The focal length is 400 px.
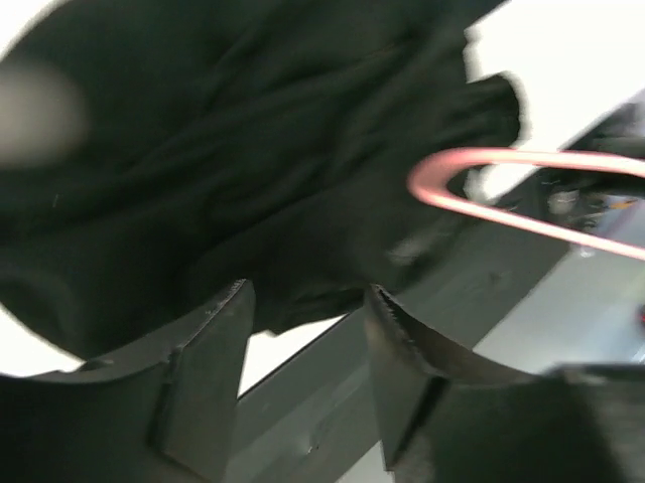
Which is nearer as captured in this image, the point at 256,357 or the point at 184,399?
the point at 184,399

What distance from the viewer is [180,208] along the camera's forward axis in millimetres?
149

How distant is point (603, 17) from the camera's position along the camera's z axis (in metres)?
0.370

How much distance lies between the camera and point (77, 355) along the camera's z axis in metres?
0.154

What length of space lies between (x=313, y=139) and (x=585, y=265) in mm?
478

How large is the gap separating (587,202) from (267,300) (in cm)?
40.3

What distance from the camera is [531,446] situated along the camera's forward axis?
36mm

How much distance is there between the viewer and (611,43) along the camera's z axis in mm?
391

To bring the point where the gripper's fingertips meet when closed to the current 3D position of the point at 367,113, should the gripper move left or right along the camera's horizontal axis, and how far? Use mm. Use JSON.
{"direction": "right", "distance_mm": 22}

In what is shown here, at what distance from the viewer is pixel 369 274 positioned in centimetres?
18.0

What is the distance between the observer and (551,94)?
0.356 metres

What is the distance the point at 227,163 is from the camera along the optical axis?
0.156 meters

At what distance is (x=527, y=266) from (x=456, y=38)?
0.302 metres

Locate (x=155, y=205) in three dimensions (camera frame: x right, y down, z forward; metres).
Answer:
(-0.060, -0.015, 0.145)

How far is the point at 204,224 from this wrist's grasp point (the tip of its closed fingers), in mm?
50

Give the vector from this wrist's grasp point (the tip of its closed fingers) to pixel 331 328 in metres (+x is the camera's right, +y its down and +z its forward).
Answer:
(0.012, 0.041, 0.130)

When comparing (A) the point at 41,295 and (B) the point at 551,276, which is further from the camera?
(B) the point at 551,276

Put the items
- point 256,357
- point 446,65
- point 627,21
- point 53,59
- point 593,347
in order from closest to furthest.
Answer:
point 53,59, point 446,65, point 256,357, point 627,21, point 593,347

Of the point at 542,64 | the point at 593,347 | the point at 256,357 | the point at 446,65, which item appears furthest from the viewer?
the point at 593,347

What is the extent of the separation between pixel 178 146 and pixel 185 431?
103mm

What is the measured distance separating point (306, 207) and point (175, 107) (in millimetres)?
67

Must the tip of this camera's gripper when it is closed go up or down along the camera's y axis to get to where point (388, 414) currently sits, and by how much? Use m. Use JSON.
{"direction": "down", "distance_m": 0.022}

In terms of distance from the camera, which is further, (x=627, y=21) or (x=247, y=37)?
(x=627, y=21)

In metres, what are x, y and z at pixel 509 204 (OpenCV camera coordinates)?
(0.175, -0.038, 0.365)

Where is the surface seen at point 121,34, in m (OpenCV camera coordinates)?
(-0.076, -0.081, 0.150)

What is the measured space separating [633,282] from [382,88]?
0.658 m

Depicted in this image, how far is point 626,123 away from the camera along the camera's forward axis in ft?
1.467
